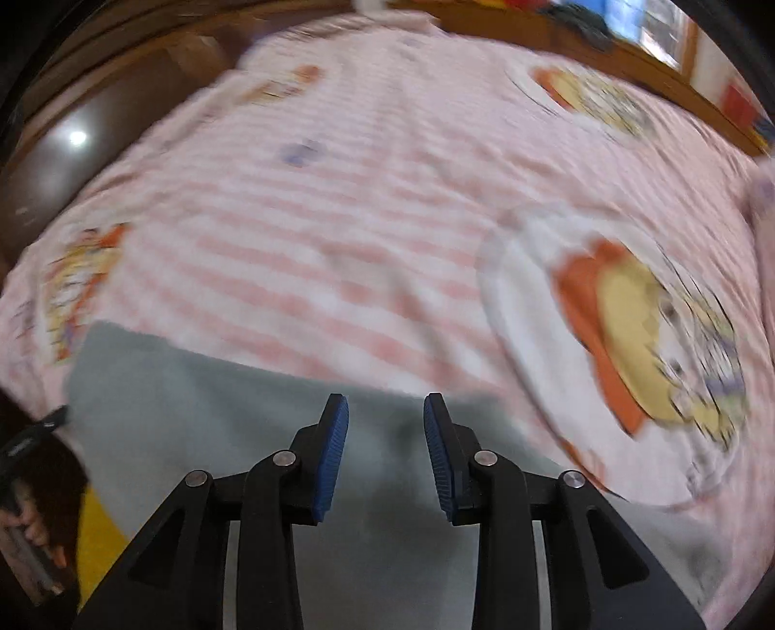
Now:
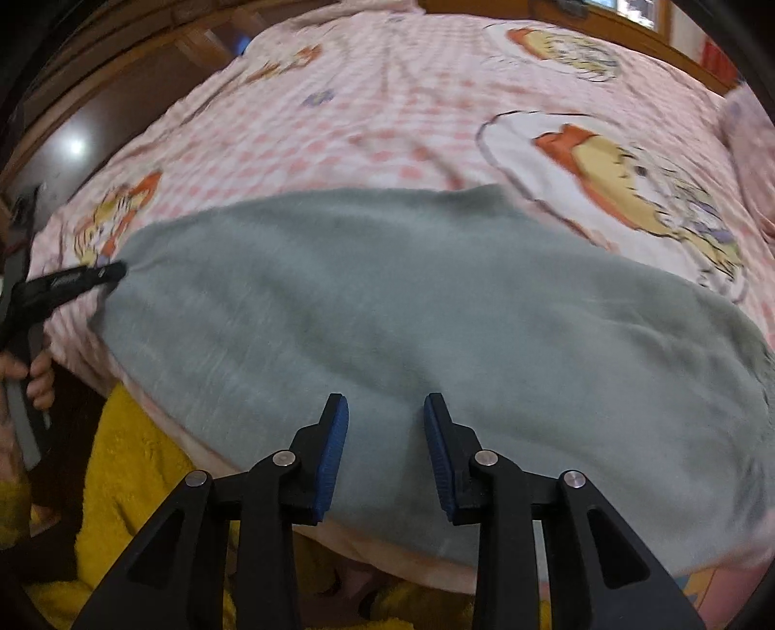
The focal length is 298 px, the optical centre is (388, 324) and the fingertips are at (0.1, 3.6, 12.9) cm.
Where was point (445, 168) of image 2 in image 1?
[433, 342]
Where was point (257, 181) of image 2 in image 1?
[212, 304]
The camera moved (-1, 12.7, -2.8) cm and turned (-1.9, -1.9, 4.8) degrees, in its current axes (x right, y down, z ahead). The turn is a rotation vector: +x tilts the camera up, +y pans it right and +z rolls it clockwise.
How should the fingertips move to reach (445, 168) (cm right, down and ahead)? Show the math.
In image 1: (433, 342)
Lens distortion: too large to triangulate
Estimated depth: about 21.3 cm
Right of the camera: about 4.5 cm
Down from the camera: about -12.5 cm
From the fingertips = (right, down, depth) - fingertips = (4.5, -12.5, 21.3) - (0.1, 3.6, 12.9) = (4.4, -16.1, 8.4) cm
Between the fingers? no
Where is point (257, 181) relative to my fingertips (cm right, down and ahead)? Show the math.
In image 1: (212, 304)
Lens distortion: too large to triangulate
Estimated depth: about 24.8 cm
Right of the camera: about -12.8 cm
Down from the camera: about -13.9 cm
From the fingertips = (right, down, depth) - fingertips = (-12.8, -13.9, 24.8) - (0.1, 3.6, 12.9) = (-12.9, -17.5, 11.9) cm
Between the fingers? no
